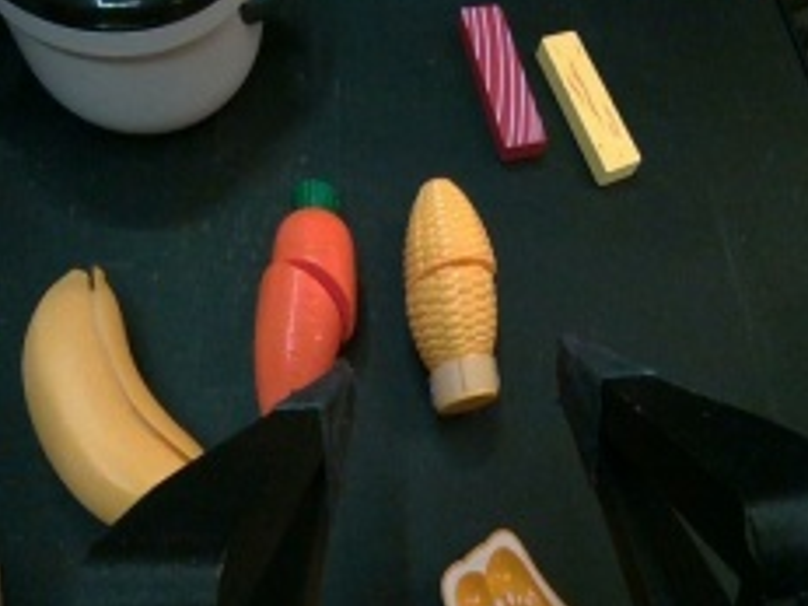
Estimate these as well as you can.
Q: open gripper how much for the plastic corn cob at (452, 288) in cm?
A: A grasp on the plastic corn cob at (452, 288) requires a jaw opening of about 3.5 cm.
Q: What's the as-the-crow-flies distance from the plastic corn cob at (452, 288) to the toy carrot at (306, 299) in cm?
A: The segment joining the plastic corn cob at (452, 288) and the toy carrot at (306, 299) has a length of 5.6 cm.
